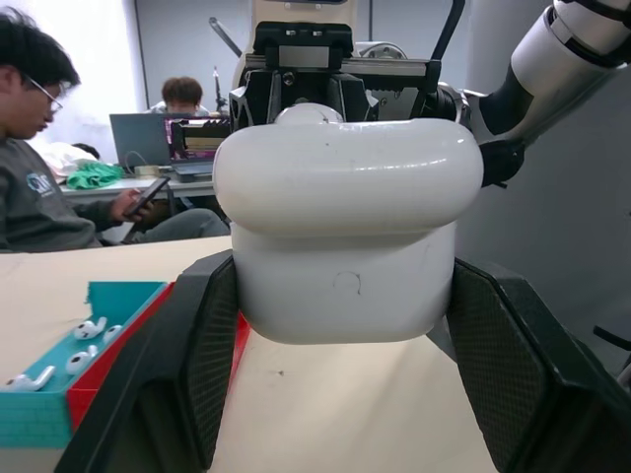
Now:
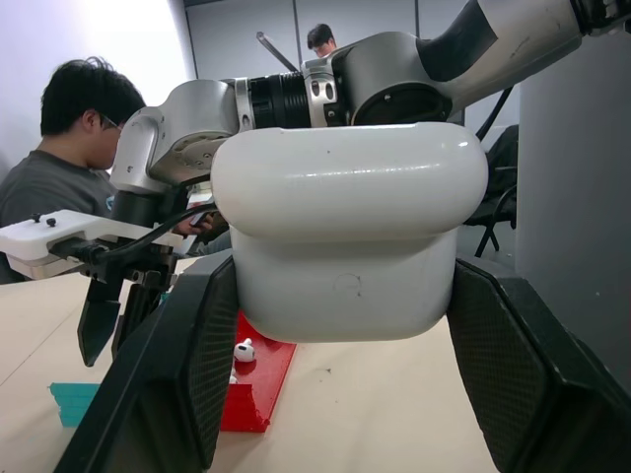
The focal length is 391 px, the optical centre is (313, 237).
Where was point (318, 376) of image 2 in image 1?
[270, 380]
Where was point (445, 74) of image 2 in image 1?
moved
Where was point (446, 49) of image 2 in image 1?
moved
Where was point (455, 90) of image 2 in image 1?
moved
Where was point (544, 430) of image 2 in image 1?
on the gripper
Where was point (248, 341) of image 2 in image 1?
hidden
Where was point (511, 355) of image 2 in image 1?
on the gripper
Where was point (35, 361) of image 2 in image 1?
out of view
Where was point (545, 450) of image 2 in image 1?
on the gripper
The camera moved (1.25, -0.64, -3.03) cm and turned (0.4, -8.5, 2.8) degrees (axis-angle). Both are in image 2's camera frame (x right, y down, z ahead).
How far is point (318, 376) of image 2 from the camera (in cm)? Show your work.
Match in image 1: (270, 380)
Lens distortion: small
Without the rotation = (270, 380) rotated by (-0.4, 8.5, -2.8) degrees = (335, 383)
Parallax in x = 335 − 318 = 17 px
Pixels from centre = 335 − 313 = 22 px
Depth = (focal length × move right − pixels from centre × move ahead) / parallax = (391 × 1.25 − 22 × (-3.03)) / 17 = (488.75 − (-66.66)) / 17 = 555.41 / 17 = 32.7 cm
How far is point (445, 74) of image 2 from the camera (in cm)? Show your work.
Match in image 1: it moved, so can't triangulate
Depth by eye ≈ 25.3 cm
